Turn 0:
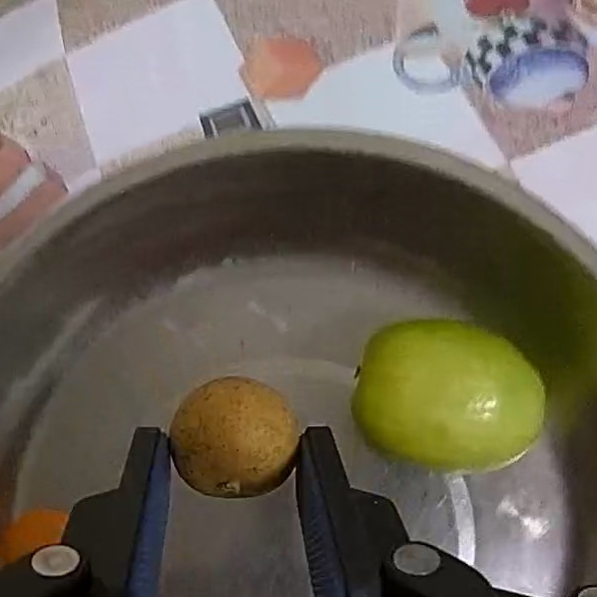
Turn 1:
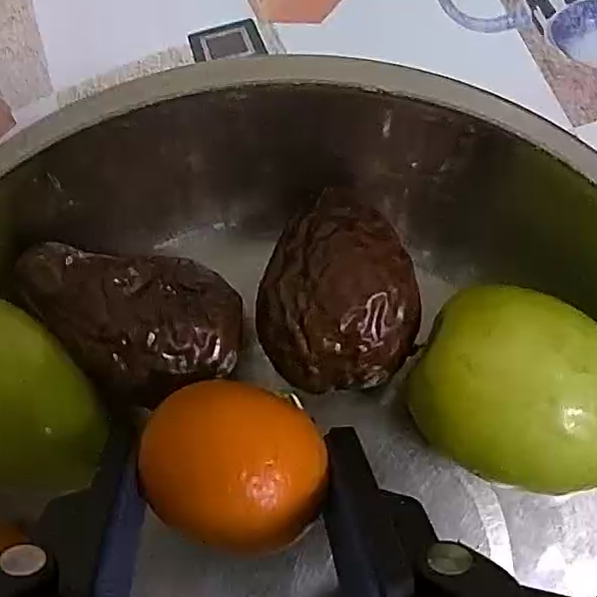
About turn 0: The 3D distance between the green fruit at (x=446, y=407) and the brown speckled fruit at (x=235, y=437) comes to 0.055 m.
